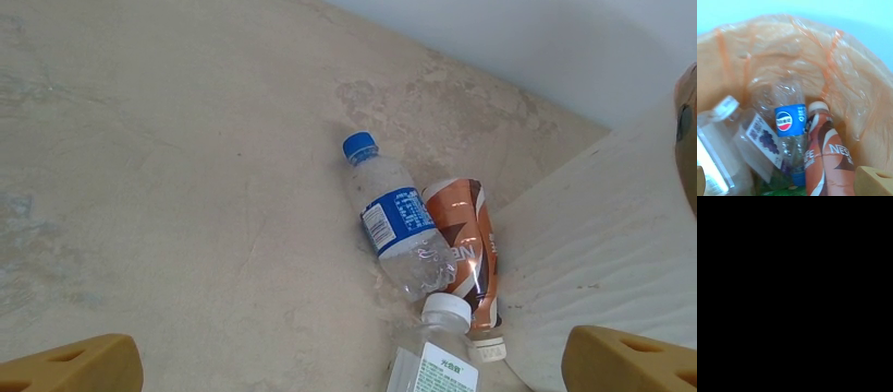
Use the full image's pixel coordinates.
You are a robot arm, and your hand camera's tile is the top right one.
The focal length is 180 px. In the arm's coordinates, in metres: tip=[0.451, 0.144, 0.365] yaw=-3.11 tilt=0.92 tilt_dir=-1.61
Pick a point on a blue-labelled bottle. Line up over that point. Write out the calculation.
Blue-labelled bottle: at (791, 138)
Where the gripper would land: (767, 188)
Error right in the picture ≈ 0.028 m
Error up in the picture ≈ 0.060 m
Picture right, in the arm's axes = (cos(yaw), sin(yaw)) = (cos(-3.11), sin(-3.11)) = (-1.000, -0.032)
Picture up, in the arm's axes = (-sin(yaw), cos(yaw)) = (0.032, -1.000)
Move = error right · picture right + error up · picture up = 0.028 · (-1.000, -0.032) + 0.060 · (0.032, -1.000) = (-0.026, -0.061) m
Goal = tip + move = (0.451, 0.144) + (-0.026, -0.061) = (0.425, 0.083) m
Length of the move = √((-0.026)² + (-0.061)²) = 0.066 m
Lined up to begin with (within 0.02 m)? 0.066 ≥ 0.02, so no
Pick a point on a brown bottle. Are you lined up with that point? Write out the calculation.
Brown bottle: at (827, 179)
Where the gripper would land: (767, 188)
Error right in the picture ≈ 0.058 m
Error up in the picture ≈ 0.005 m
Picture right, in the arm's axes = (cos(yaw), sin(yaw)) = (cos(-3.11), sin(-3.11)) = (-1.000, -0.032)
Picture up, in the arm's axes = (-sin(yaw), cos(yaw)) = (0.032, -1.000)
Move = error right · picture right + error up · picture up = 0.058 · (-1.000, -0.032) + 0.005 · (0.032, -1.000) = (-0.058, -0.007) m
Goal = tip + move = (0.451, 0.144) + (-0.058, -0.007) = (0.393, 0.137) m
Length of the move = √((-0.058)² + (-0.007)²) = 0.058 m
Lined up (within 0.02 m)? 0.058 ≥ 0.02, so no
